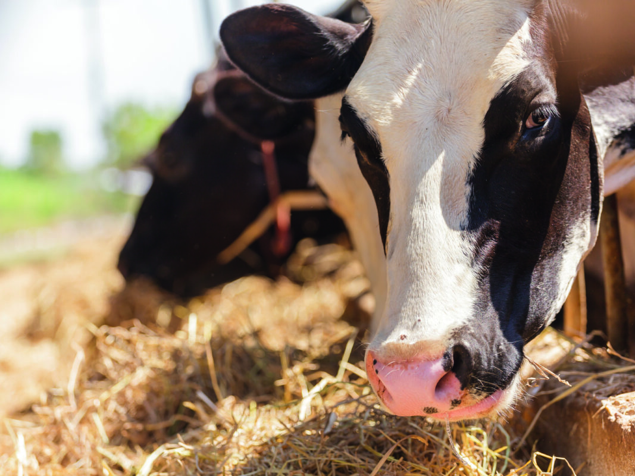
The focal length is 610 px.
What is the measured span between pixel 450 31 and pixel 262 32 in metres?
0.80

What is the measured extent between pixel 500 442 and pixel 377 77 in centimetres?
120

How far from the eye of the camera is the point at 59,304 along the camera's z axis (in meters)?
5.26

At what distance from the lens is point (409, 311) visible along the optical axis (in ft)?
4.65

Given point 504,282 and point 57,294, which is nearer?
point 504,282

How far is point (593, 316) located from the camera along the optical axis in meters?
2.65

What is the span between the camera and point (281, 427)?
2128 millimetres

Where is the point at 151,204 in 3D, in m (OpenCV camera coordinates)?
(-1.21, -0.24, 4.47)

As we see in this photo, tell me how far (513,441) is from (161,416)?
4.64 ft

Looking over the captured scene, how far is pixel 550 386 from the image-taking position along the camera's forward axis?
2010 mm

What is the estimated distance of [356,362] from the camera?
107 inches

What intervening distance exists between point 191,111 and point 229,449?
9.67 ft

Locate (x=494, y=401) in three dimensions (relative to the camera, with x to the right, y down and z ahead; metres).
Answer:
(0.42, 0.39, 1.44)

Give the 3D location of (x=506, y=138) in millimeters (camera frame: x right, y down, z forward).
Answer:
(483, -255, 1561)

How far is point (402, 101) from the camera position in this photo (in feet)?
5.29

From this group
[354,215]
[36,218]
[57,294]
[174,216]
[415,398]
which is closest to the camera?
[415,398]

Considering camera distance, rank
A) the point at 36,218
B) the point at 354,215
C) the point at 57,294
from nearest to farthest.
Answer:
the point at 354,215 < the point at 57,294 < the point at 36,218

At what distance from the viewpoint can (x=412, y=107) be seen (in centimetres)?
159

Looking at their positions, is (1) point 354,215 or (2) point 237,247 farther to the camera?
(2) point 237,247

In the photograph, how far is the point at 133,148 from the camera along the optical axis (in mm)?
18307

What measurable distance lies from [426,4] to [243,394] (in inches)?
68.0

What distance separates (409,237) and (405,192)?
0.14m
